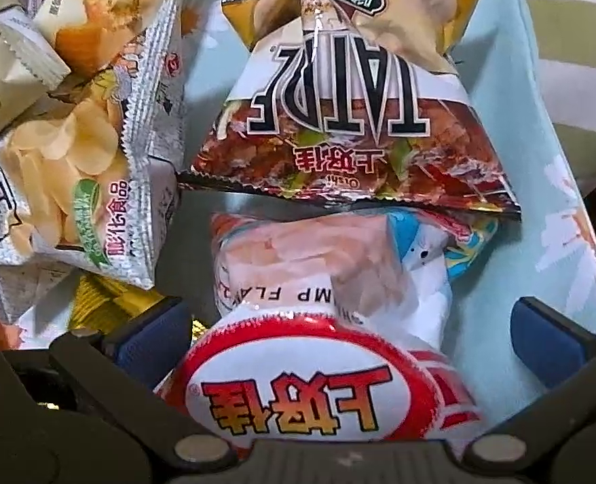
Q: Distance between the TATO chips bag near (347,117) and the blue daisy cloth near (538,144) please
A: 70 millimetres
Q: I need to know: is the blue daisy cloth near (538,144) nearer the camera than the red oval label near (333,388) is? True or false?
A: false
Q: How far off is the TATO chips bag near (347,117) from whoever took this picture?
A: 153 millimetres
Q: At what distance from the camera does the spot at (290,138) appear?
A: 159 millimetres
Q: Next, the distance between the red oval label near (333,388) and the spot at (39,72).
A: 140 millimetres
Q: Which one is farther, camera-wise: the spot at (394,14) or the spot at (71,455)?
A: the spot at (394,14)
Q: Estimate the true distance between the spot at (140,250) and the spot at (432,168).
A: 92 millimetres
Q: What's the distance to the spot at (432,168) from the camera position?
A: 151 millimetres
